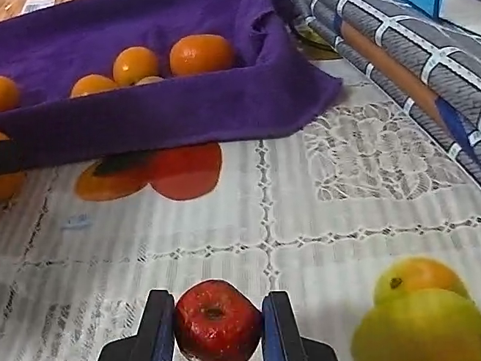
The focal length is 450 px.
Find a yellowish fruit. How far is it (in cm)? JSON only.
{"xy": [419, 345], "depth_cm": 14.7}
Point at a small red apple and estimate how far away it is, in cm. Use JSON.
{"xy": [218, 325], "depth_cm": 10.4}
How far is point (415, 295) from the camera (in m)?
0.16
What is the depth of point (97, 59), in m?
0.36
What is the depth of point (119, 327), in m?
0.18
